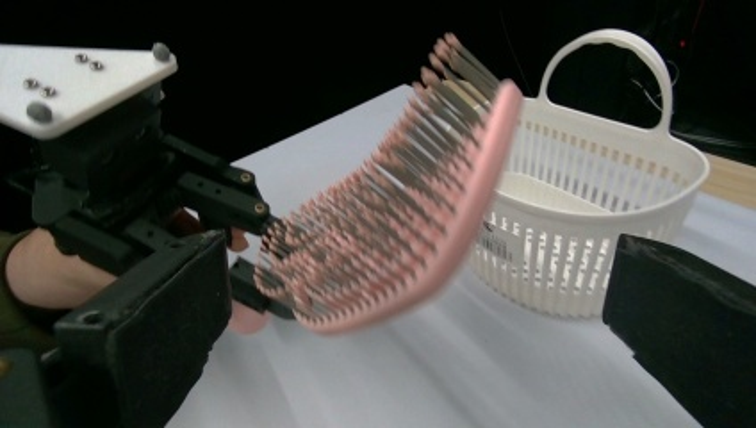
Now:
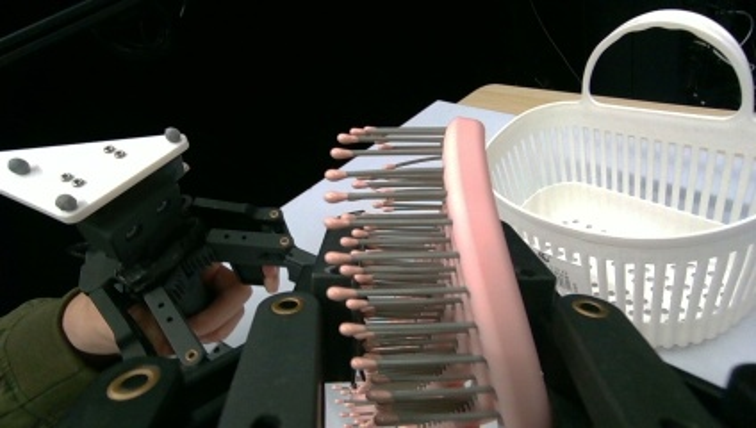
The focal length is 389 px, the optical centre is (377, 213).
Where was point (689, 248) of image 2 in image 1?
[604, 227]
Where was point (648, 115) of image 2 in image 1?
[590, 119]
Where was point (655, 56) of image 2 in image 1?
[600, 82]
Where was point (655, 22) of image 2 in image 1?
[609, 38]
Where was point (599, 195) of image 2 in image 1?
[539, 186]
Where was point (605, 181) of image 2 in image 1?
[545, 174]
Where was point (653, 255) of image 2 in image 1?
[577, 230]
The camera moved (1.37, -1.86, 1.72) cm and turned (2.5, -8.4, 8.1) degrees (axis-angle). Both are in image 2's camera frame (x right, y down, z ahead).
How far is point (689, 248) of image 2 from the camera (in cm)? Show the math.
Match in image 1: (604, 227)
Lens distortion: small
With the camera's turn undone = (604, 227) rotated by (-2.5, 8.4, -8.1) degrees = (689, 206)
Parallax in y = 206 − 248 = -42 px
Pixels from centre = 206 − 213 = -7 px
Depth = (focal length × move down − pixels from centre × move ahead) / parallax = (389 × (-1.86) − (-7) × 1.72) / (-42) = (-723.54 − (-12.04)) / (-42) = -711.5 / (-42) = 16.9 cm
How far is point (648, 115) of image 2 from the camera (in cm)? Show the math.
Match in image 1: (590, 119)
Lens distortion: small
With the camera's turn undone = (590, 119) rotated by (-2.5, 8.4, -8.1) degrees = (652, 93)
Parallax in y = 93 − 115 = -22 px
Pixels from centre = 93 − 213 = -120 px
Depth = (focal length × move down − pixels from centre × move ahead) / parallax = (389 × (-1.86) − (-120) × 1.72) / (-22) = (-723.54 − (-206.4)) / (-22) = -517.14 / (-22) = 23.5 cm
